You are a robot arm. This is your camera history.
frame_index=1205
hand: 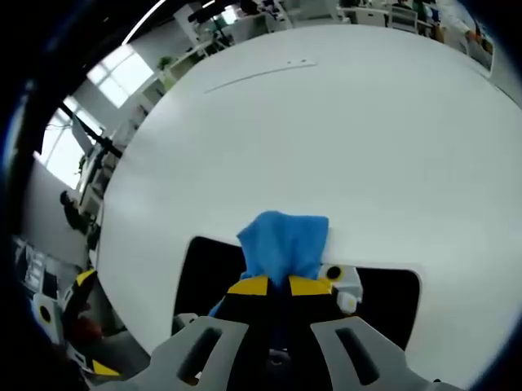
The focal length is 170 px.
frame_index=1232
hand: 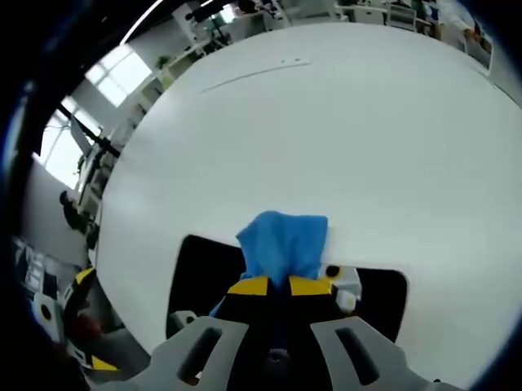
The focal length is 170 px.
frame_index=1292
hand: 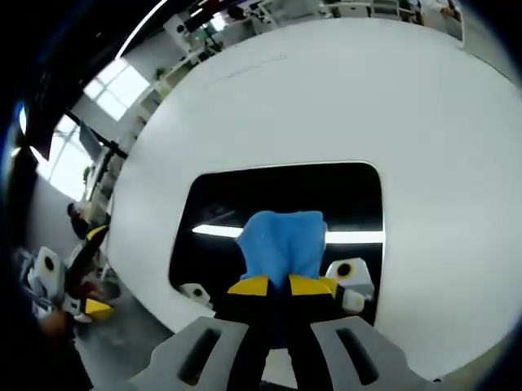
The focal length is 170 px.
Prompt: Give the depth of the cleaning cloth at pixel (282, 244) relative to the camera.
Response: 11.1 centimetres.

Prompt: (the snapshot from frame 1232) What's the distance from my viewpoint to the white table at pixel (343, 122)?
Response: 17.8 centimetres.

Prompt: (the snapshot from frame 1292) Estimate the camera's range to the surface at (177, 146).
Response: 31.8 centimetres.

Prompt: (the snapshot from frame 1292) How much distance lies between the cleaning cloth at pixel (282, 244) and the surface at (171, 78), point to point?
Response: 413.1 centimetres.

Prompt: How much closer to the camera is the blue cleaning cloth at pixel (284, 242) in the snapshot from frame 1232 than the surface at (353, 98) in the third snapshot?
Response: 6.8 centimetres.

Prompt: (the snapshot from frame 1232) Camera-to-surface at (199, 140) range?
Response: 26.3 centimetres.

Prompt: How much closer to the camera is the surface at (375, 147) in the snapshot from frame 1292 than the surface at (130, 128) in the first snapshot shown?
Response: 281.5 centimetres.

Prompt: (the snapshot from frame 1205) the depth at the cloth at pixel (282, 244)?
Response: 11.1 centimetres.

